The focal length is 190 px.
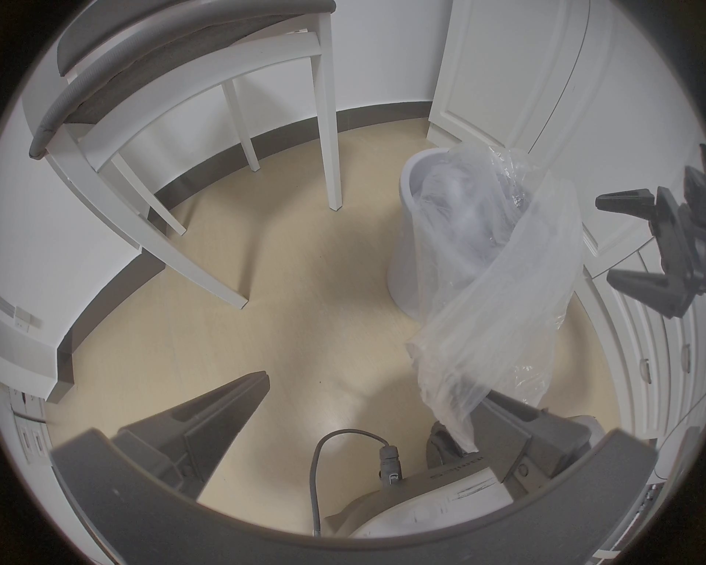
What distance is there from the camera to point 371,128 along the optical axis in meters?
0.687

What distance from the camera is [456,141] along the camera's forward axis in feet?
1.796

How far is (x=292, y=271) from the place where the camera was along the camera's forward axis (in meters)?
0.414

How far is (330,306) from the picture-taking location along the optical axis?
382 millimetres

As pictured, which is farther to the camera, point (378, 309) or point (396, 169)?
point (396, 169)

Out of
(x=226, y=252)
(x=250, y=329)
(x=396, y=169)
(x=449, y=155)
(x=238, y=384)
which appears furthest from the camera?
(x=396, y=169)

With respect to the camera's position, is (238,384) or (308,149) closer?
(238,384)

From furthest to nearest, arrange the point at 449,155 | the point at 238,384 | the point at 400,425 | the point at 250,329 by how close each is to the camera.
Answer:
the point at 250,329
the point at 400,425
the point at 449,155
the point at 238,384

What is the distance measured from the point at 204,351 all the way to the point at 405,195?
0.476 meters

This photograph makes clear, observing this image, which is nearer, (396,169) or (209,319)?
(209,319)

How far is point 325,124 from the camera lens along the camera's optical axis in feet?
0.913

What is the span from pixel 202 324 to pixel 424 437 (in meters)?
0.525

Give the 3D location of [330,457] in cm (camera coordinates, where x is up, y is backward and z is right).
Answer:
(-31.5, -26.7, -4.0)

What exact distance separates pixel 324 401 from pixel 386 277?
0.278m

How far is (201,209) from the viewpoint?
506 millimetres

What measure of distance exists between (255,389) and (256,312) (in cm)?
33.6

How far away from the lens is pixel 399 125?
710 mm

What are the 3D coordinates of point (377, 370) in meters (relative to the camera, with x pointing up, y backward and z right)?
(-0.162, -0.333, 0.046)

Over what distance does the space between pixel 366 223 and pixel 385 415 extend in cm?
42.7

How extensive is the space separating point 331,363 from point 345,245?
26.0 cm

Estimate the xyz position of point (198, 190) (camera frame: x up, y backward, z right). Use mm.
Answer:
(343, -538, -569)

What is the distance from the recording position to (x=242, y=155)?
0.542 meters

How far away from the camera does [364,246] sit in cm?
44.0
